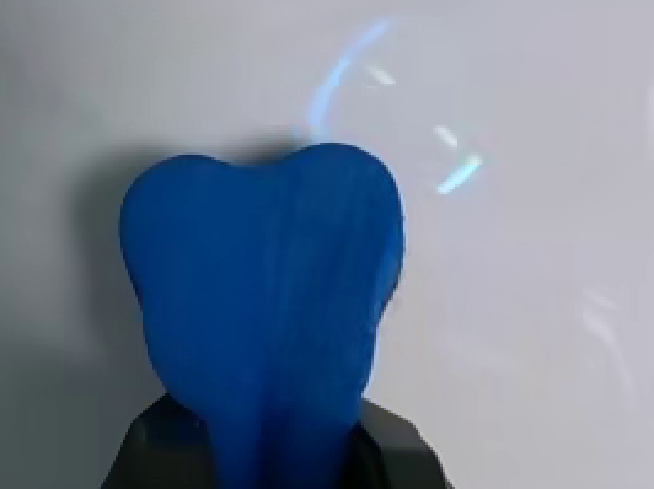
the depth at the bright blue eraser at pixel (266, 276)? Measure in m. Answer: 0.123 m.
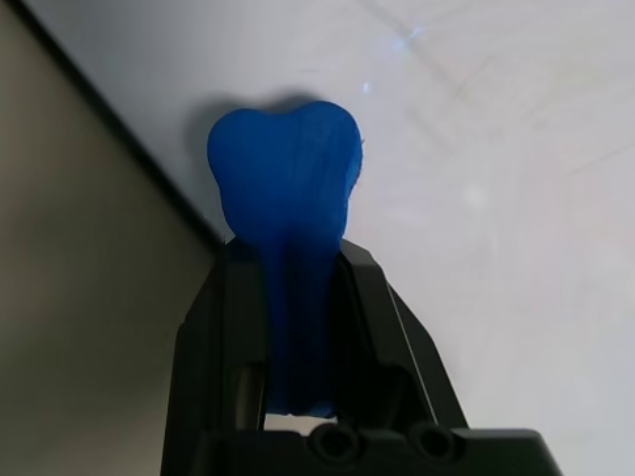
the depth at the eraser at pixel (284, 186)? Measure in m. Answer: 0.120 m.
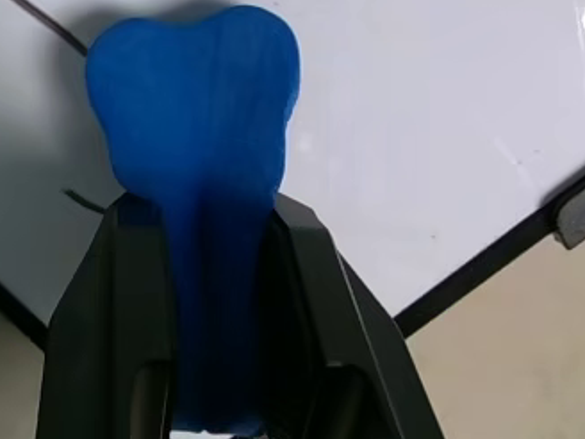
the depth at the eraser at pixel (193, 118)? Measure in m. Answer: 0.120 m.
